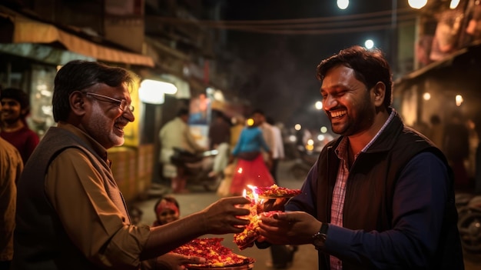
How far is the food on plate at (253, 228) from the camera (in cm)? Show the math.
Edges: (273, 211), (240, 250)
True span ≈ 31.9 cm
Span in the image = sqrt((273 - 240)^2 + (250 - 211)^2) = 51 px
Focal length ≈ 460 px
Distance = focal length * true span / span in the image = 460 * 31.9 / 51 = 287.7 cm
